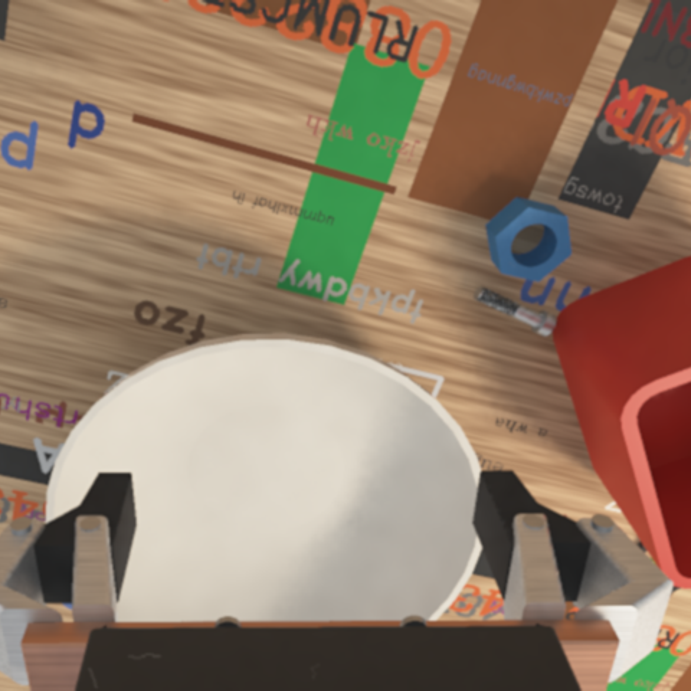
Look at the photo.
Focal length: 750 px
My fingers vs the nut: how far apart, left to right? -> right: 9.3 centimetres
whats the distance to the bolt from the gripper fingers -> 14.2 centimetres
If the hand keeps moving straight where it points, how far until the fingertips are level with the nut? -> 11.3 centimetres
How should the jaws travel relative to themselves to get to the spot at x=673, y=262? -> right: 14.7 centimetres; up: 1.9 centimetres; forward: 12.0 centimetres
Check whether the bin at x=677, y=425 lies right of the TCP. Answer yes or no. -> yes
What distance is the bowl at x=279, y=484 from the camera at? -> 32.9 centimetres
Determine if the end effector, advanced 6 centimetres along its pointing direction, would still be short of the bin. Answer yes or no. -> yes
